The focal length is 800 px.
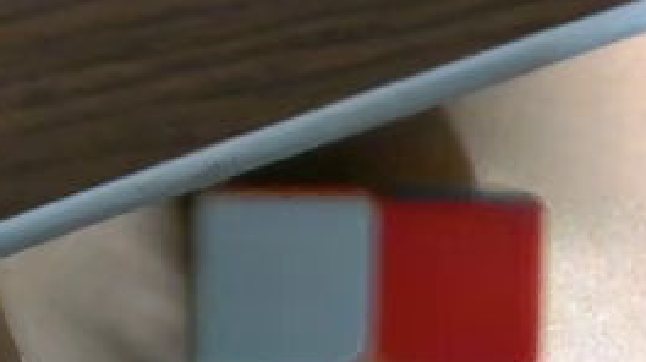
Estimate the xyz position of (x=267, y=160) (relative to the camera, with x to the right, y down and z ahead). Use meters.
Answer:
(-0.011, -0.004, 0.163)

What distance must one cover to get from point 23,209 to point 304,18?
67mm

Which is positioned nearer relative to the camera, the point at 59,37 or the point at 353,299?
the point at 353,299

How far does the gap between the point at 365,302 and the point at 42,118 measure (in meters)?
0.084

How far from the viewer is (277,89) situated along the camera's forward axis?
16.2 cm

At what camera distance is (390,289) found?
11.1cm

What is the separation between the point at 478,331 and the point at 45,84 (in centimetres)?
9.9

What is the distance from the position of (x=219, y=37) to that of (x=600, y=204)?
0.087 m

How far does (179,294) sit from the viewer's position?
16.4 cm

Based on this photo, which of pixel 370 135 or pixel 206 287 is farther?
pixel 370 135

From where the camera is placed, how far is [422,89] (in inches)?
6.42

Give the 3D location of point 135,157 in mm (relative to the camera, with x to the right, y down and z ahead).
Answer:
(-37, -5, 162)

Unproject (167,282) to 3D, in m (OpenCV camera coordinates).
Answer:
(-0.031, 0.020, 0.164)

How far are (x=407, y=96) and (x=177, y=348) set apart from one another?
0.069 meters

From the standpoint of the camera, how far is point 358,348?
11.1 centimetres

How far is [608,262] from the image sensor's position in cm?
16.6

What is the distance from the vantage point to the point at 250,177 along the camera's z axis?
163 mm

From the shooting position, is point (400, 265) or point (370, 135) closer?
point (400, 265)

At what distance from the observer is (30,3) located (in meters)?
0.160

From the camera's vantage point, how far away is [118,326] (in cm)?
16.4
